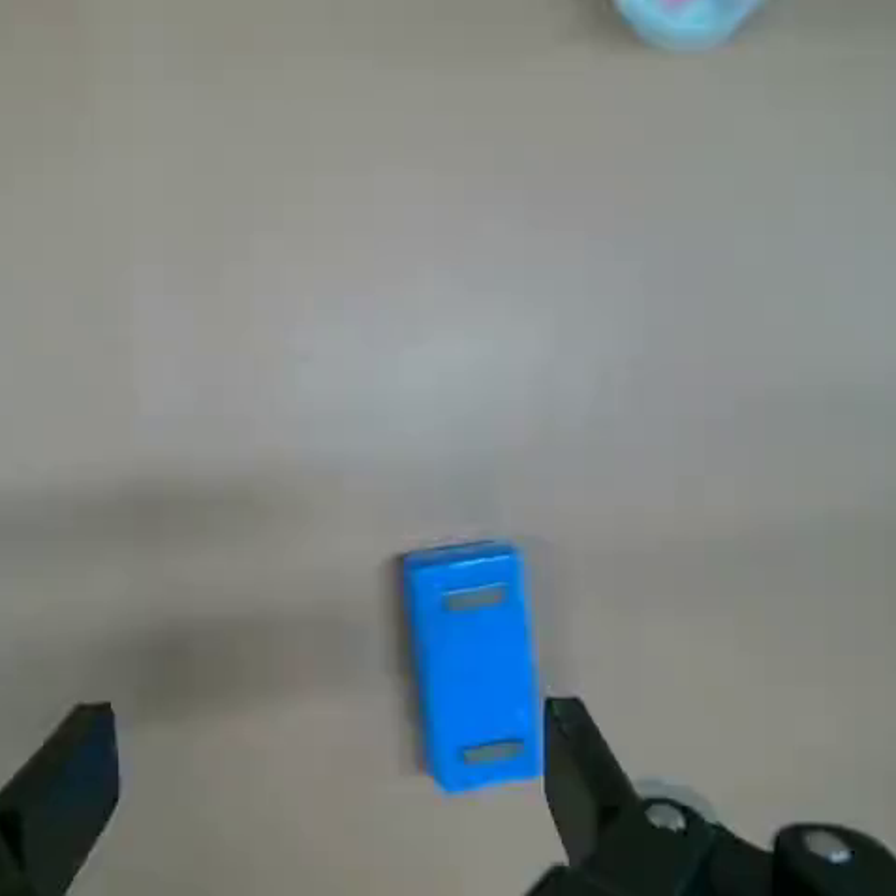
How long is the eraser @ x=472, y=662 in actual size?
4.5 in
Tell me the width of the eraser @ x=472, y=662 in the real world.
2.3 in
